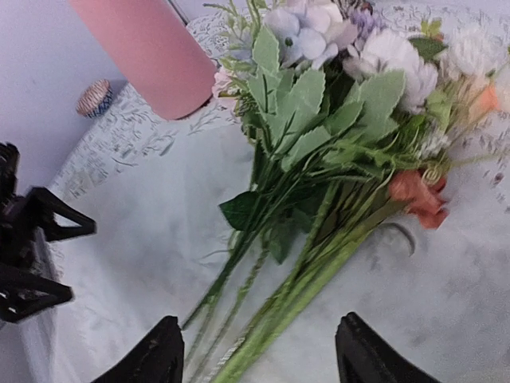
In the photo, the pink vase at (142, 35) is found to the left of the gripper.
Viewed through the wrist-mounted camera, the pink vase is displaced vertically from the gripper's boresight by fourteen centimetres up.
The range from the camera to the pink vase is twenty-eight centimetres.
